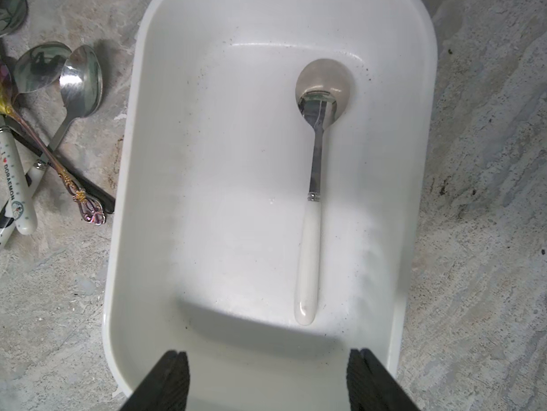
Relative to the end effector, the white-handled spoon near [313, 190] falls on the right.
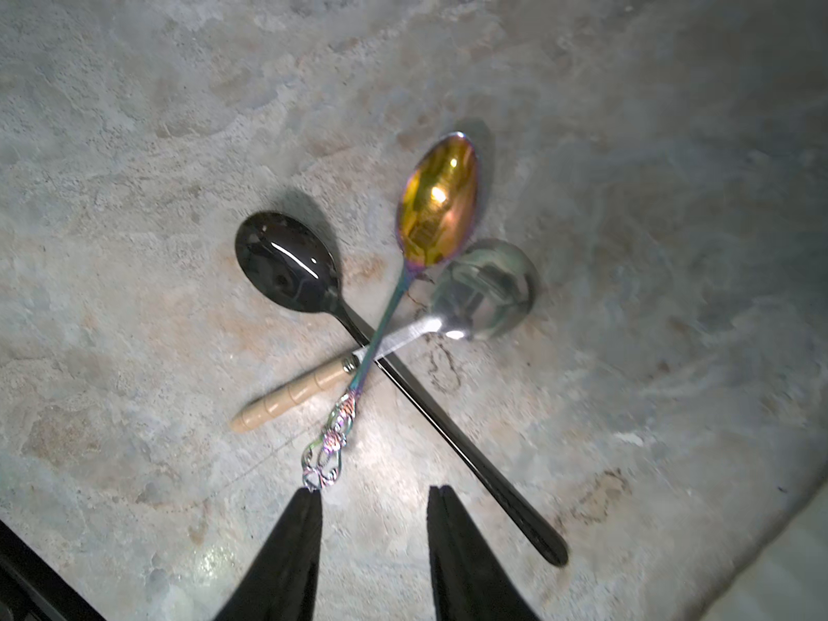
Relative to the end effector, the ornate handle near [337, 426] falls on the left.
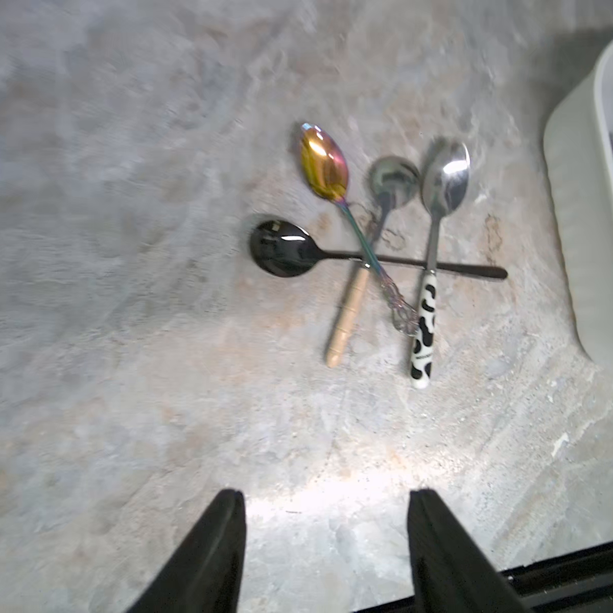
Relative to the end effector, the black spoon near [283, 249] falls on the left.
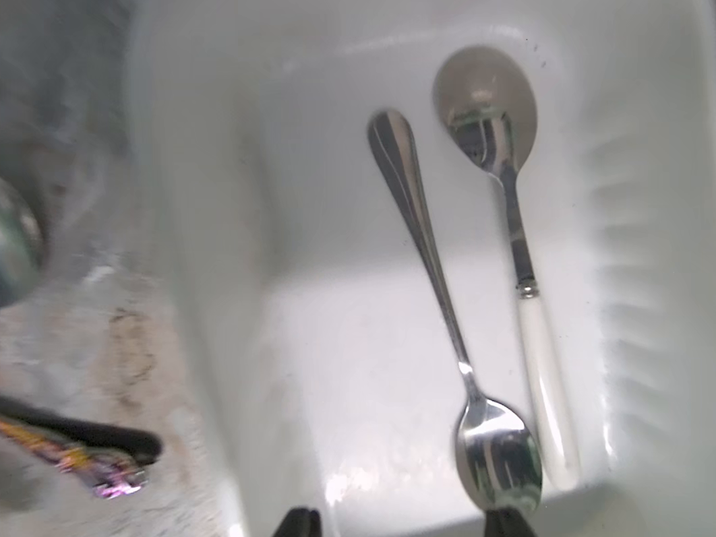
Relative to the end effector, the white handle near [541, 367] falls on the right.
